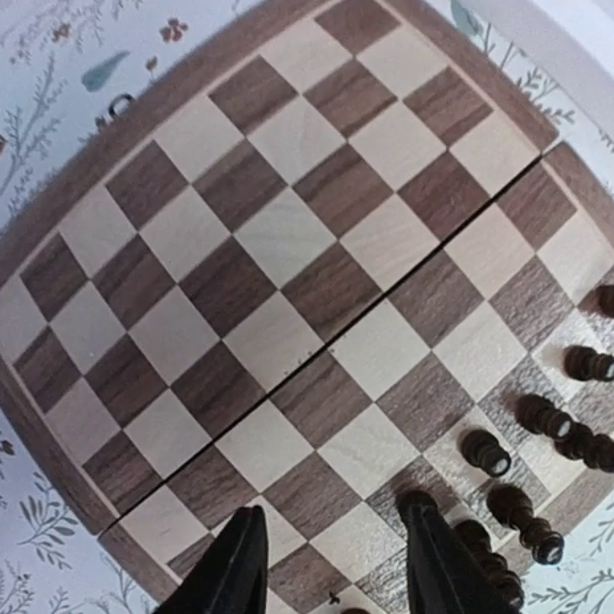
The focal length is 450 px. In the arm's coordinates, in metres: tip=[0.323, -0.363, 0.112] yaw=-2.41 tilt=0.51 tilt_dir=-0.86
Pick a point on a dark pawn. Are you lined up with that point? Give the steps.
Dark pawn: pixel (512, 508)
Spot straight below the gripper: (335, 440)
Error right in the picture ≈ 0.072 m
Error up in the picture ≈ -0.031 m
Picture right, in the arm's axes = (cos(yaw), sin(yaw)) = (cos(-2.41), sin(-2.41)) = (-0.744, -0.668)
Picture up, in the arm's axes = (-sin(yaw), cos(yaw)) = (0.668, -0.744)
Move = error right · picture right + error up · picture up = 0.072 · (-0.744, -0.668) + (-0.031) · (0.668, -0.744) = (-0.074, -0.025) m
New position = tip + move = (0.323, -0.363) + (-0.074, -0.025) = (0.249, -0.388) m
Distance to move = √((-0.074)² + (-0.025)²) = 0.078 m
Lined up (within 0.02 m)? 0.078 ≥ 0.02, so no
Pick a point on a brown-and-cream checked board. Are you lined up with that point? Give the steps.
Brown-and-cream checked board: pixel (308, 270)
Spot straight below the gripper: (335, 440)
Error right in the picture ≈ -0.011 m
Error up in the picture ≈ 0.067 m
Picture right, in the arm's axes = (cos(yaw), sin(yaw)) = (cos(-2.41), sin(-2.41)) = (-0.744, -0.668)
Picture up, in the arm's axes = (-sin(yaw), cos(yaw)) = (0.668, -0.744)
Move = error right · picture right + error up · picture up = -0.011 · (-0.744, -0.668) + 0.067 · (0.668, -0.744) = (0.053, -0.043) m
New position = tip + move = (0.323, -0.363) + (0.053, -0.043) = (0.376, -0.406) m
Distance to move = √(0.053² + (-0.043)²) = 0.068 m
Lined up (within 0.02 m)? 0.068 ≥ 0.02, so no
